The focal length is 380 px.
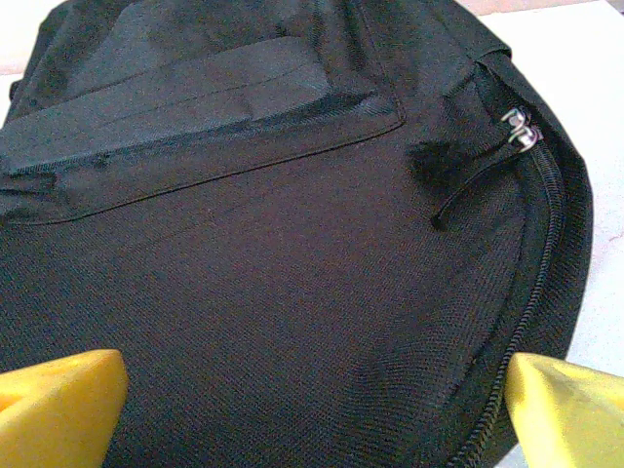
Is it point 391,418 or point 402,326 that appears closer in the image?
point 391,418

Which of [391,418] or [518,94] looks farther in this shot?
[518,94]

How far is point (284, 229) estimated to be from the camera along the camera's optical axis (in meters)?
0.19

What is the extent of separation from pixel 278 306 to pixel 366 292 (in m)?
0.04

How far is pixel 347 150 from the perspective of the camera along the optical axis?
220 mm

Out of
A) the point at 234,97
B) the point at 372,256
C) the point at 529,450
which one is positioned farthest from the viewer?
the point at 234,97

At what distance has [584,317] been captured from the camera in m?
0.16

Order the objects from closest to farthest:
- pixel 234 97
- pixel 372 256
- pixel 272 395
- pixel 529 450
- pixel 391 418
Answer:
1. pixel 529 450
2. pixel 391 418
3. pixel 272 395
4. pixel 372 256
5. pixel 234 97

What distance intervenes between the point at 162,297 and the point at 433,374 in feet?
0.40

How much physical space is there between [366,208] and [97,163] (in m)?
0.15

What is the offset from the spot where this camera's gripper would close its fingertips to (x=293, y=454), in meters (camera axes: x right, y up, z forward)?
(-0.007, -0.043, 0.037)

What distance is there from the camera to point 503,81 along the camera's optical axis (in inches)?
7.48

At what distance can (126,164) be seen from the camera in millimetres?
210

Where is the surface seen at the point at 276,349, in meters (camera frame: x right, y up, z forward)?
(-0.014, -0.048, 0.158)

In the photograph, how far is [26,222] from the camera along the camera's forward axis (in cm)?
21.0

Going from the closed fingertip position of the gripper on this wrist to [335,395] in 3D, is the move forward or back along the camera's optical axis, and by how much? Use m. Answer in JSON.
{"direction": "forward", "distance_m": 0.050}

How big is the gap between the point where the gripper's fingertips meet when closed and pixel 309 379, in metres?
0.06

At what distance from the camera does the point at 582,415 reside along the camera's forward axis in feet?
0.23

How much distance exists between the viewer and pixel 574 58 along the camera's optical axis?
0.964 ft

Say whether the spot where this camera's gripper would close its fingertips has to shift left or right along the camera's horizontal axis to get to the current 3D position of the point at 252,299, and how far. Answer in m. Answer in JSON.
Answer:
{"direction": "left", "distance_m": 0.027}

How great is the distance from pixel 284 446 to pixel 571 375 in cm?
9.6

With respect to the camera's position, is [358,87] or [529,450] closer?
[529,450]

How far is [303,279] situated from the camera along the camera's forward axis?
0.18m

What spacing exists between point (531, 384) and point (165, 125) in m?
0.20

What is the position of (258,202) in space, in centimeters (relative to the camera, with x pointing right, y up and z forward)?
(-2.7, 1.7, 20.4)

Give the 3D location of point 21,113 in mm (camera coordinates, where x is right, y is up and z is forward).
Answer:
(-172, 72, 227)

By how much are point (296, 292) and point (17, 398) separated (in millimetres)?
113
